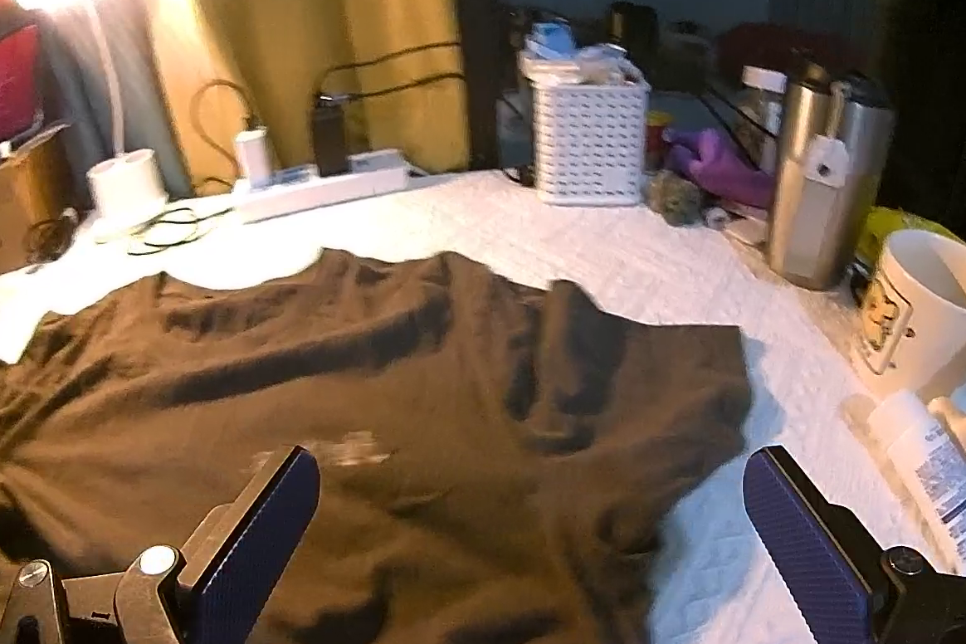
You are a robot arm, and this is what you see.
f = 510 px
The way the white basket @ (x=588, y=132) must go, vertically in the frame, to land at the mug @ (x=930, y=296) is down.
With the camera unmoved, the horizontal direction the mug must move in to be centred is left.
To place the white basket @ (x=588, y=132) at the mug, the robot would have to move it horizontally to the right in the image.
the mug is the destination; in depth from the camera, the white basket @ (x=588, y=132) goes closer
